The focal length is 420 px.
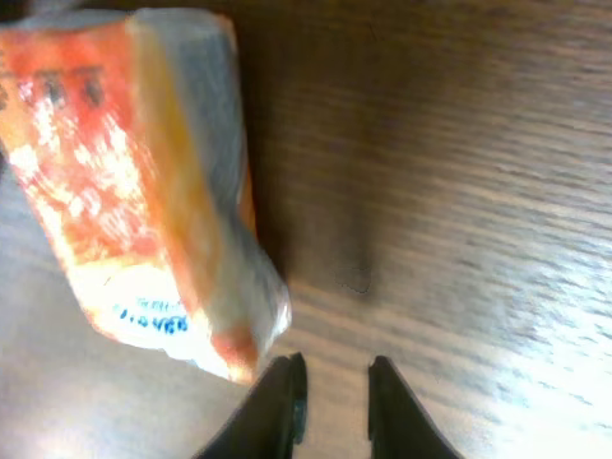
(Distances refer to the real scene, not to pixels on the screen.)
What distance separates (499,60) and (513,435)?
0.098m

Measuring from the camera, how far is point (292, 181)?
9.2 centimetres

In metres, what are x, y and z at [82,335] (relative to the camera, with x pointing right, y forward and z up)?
(-0.088, 0.166, -0.042)

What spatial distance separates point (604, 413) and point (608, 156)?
0.218 ft

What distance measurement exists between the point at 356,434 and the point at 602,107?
0.384 ft

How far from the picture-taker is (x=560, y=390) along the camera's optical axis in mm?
96

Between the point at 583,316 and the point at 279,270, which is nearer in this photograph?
the point at 583,316

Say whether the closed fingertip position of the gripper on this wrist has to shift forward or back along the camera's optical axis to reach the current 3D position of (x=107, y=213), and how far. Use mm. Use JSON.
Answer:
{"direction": "back", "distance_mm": 22}

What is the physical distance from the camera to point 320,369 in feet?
0.408

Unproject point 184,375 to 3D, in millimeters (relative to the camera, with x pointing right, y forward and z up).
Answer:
(-44, 153, -53)

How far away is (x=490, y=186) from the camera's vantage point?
0.252ft

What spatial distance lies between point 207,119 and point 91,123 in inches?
0.69

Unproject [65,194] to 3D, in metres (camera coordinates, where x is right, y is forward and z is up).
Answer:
(-0.043, 0.075, 0.006)

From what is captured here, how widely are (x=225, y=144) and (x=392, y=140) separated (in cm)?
3.2

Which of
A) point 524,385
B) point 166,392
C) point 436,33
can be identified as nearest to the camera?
point 436,33

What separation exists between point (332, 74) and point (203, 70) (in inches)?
0.92

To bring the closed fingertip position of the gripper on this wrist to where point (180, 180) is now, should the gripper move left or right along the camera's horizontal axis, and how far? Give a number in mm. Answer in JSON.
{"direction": "left", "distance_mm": 25}

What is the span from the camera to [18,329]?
18.4 centimetres

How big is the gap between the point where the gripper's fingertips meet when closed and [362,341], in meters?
0.020

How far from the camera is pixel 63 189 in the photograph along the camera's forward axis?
75mm

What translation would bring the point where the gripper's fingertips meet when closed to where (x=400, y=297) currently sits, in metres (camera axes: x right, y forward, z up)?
(0.019, 0.004, 0.018)

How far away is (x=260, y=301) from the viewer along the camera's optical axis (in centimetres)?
8.9

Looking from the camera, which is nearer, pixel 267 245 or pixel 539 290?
pixel 539 290

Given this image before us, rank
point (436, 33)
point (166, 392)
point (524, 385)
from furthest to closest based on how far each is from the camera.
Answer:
1. point (166, 392)
2. point (524, 385)
3. point (436, 33)

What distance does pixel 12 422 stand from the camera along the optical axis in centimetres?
25.0

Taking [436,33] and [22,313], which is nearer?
[436,33]

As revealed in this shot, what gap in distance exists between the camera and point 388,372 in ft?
0.267
